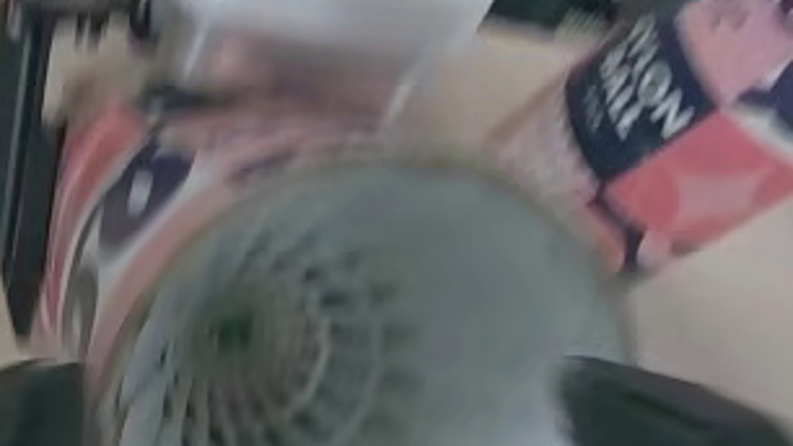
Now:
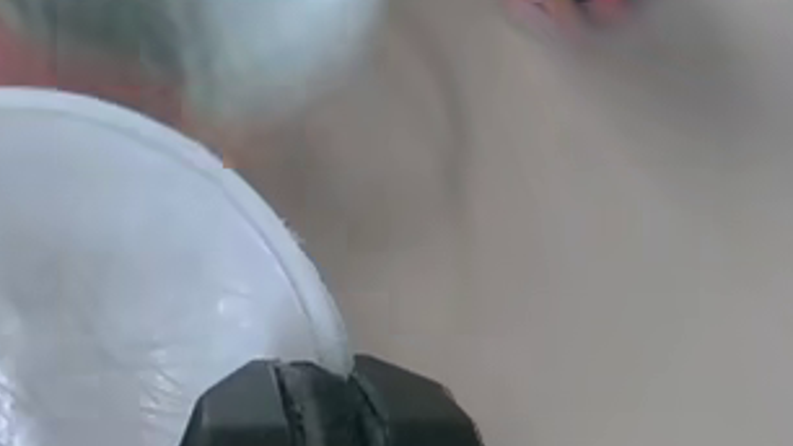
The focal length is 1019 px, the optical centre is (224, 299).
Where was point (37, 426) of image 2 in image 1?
out of view
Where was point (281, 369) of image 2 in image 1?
on the gripper
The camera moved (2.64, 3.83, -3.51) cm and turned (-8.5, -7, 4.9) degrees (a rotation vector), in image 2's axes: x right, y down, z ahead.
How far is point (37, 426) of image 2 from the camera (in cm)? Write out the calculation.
Same point in image 1: out of view, so can't triangulate
Estimated depth ~ 11.6 cm
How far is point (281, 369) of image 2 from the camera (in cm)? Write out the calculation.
Same point in image 1: it moves with the camera, so can't triangulate
Estimated depth ~ 8.8 cm
